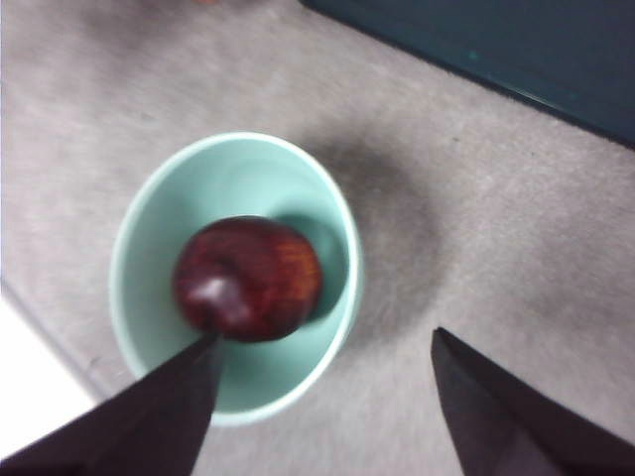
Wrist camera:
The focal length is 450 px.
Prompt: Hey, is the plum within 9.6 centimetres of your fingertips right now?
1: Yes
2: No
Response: 1

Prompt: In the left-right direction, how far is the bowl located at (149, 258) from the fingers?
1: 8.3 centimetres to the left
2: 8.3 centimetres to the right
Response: 1

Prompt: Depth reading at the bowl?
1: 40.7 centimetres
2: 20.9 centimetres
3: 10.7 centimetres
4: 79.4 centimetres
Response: 2

